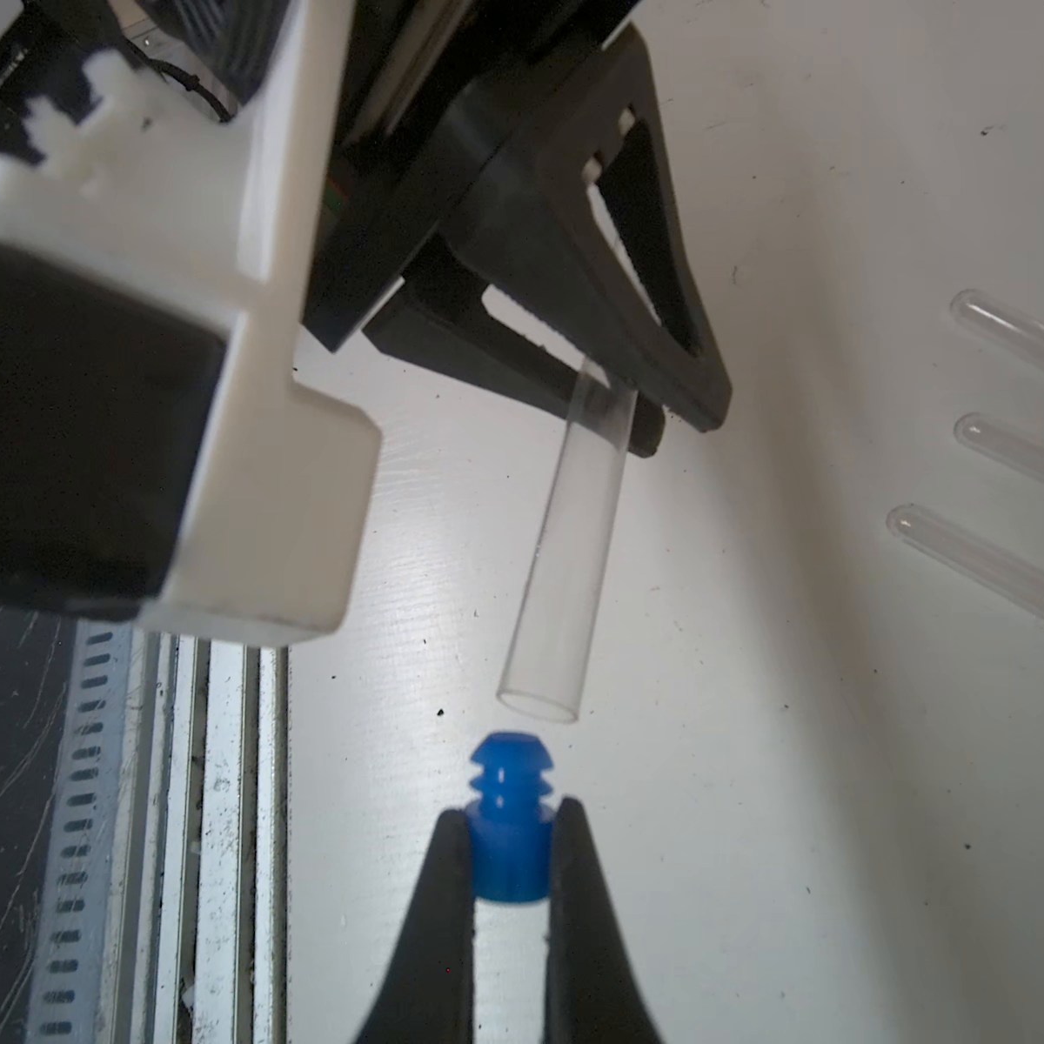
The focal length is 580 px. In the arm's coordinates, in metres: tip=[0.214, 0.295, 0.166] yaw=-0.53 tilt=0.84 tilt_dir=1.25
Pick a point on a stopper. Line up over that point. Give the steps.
Stopper: at (507, 814)
Going straight down, the gripper lands at: (496, 845)
Error right in the picture ≈ 0.004 m
Error up in the picture ≈ 0.005 m
Picture right, in the arm's axes = (cos(yaw), sin(yaw)) = (cos(-0.53), sin(-0.53)) = (0.863, -0.506)
Picture up, in the arm's axes = (-sin(yaw), cos(yaw)) = (0.506, 0.863)
Move = error right × picture right + error up × picture up = 0.004 × (0.863, -0.506) + 0.005 × (0.506, 0.863) = (0.006, 0.002) m
Goal = tip + move = (0.214, 0.295) + (0.006, 0.002) = (0.220, 0.297) m
Distance to move = √(0.006² + 0.002²) = 0.006 m
Lined up before the move (within 0.02 m)? 0.006 < 0.02, so yes
